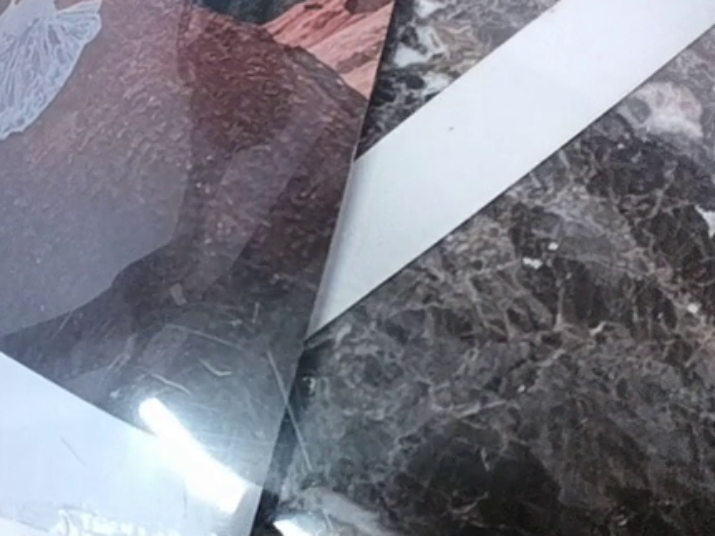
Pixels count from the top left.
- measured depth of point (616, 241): 9.8 centimetres
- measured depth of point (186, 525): 11.5 centimetres
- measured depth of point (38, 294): 14.3 centimetres
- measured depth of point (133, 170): 13.5 centimetres
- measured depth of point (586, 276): 9.9 centimetres
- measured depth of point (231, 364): 11.6 centimetres
